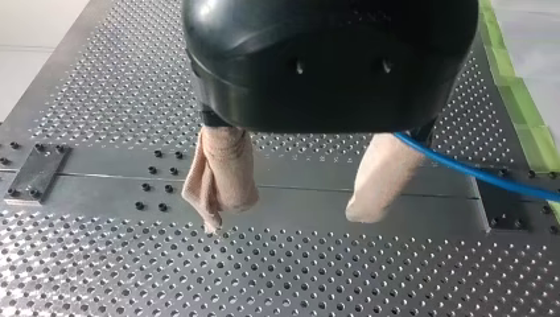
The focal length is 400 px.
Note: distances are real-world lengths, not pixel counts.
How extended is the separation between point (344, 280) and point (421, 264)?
9.7cm

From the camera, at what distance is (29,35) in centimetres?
176.1

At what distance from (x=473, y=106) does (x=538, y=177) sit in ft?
0.50

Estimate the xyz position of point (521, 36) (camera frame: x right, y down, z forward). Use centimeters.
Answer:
(45.8, -26.1, 78.0)

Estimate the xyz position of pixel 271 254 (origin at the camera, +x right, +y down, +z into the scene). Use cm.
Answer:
(-1.6, 10.1, 48.9)

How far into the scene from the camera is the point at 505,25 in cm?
80.2

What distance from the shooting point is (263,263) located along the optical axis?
475 mm

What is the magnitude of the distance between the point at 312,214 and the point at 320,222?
15mm

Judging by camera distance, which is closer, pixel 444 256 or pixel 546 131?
pixel 444 256

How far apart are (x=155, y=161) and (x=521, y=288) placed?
1.608ft

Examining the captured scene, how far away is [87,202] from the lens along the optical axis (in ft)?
1.73

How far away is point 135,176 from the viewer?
21.86 inches

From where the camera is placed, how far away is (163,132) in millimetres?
608

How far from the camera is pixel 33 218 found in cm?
51.2

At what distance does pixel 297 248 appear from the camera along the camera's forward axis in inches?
19.18

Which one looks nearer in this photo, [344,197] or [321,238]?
[321,238]

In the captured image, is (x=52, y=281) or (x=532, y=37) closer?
(x=52, y=281)
